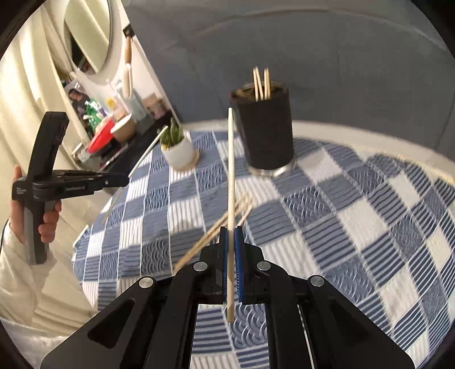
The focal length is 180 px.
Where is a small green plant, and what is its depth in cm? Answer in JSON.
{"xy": [173, 136], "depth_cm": 38.8}
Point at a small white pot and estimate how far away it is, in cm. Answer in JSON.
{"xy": [179, 155], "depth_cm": 40.4}
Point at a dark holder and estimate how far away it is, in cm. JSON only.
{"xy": [264, 122], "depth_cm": 26.2}
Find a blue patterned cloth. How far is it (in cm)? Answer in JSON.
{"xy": [368, 222], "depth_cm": 21.7}
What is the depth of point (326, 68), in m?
0.28
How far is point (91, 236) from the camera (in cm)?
38.5
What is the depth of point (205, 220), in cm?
32.1
